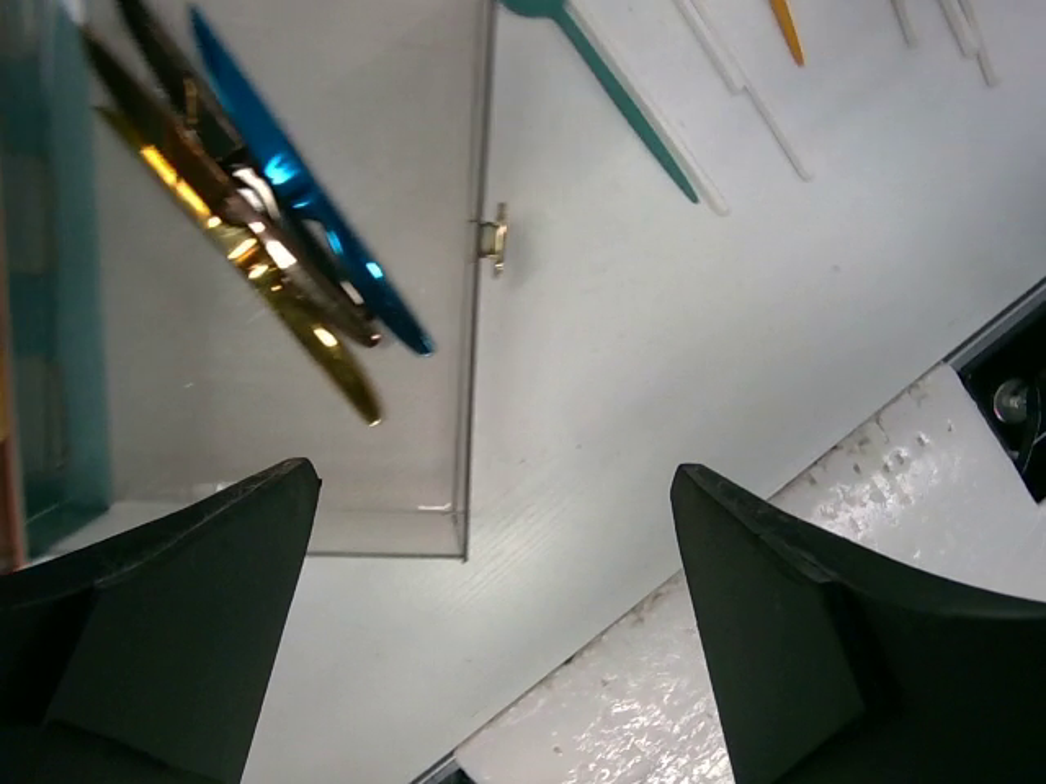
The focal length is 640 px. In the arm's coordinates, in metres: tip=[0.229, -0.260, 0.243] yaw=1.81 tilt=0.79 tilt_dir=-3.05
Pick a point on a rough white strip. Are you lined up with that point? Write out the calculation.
Rough white strip: at (876, 494)
Going straight down, the gripper lands at: (450, 390)
Offset right in the picture ≈ 0.275 m
Offset up in the picture ≈ -0.069 m
Picture right, in the arm's axes = (cos(yaw), sin(yaw)) = (cos(1.81), sin(1.81)) = (-0.237, 0.972)
Picture up, in the arm's axes = (-sin(yaw), cos(yaw)) = (-0.972, -0.237)
Move = offset right × picture right + offset up × picture up = 0.275 × (-0.237, 0.972) + (-0.069) × (-0.972, -0.237) = (0.002, 0.284) m
Target = tip + move = (0.229, -0.260) + (0.002, 0.284) = (0.231, 0.024) m
Length of the move = √(0.002² + 0.284²) = 0.284 m
Lined up (within 0.02 m)? 0.284 ≥ 0.02, so no
